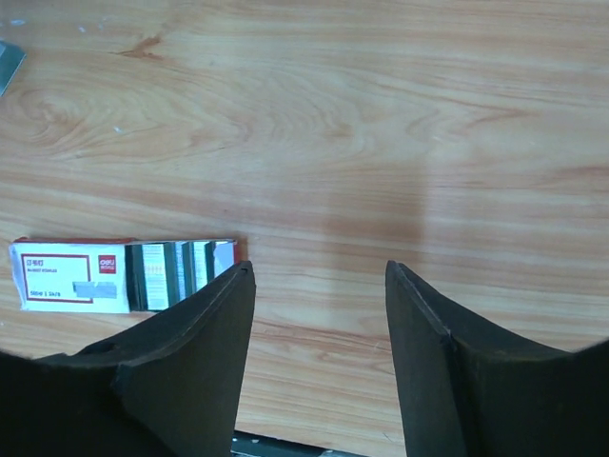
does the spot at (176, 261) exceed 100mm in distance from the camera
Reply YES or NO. YES
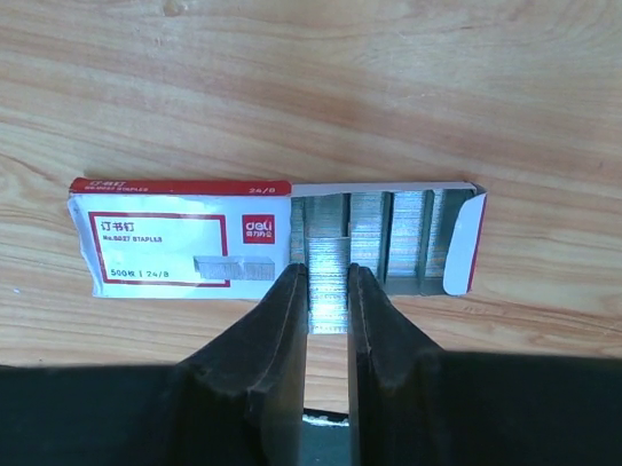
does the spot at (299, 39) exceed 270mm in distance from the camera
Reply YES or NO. NO
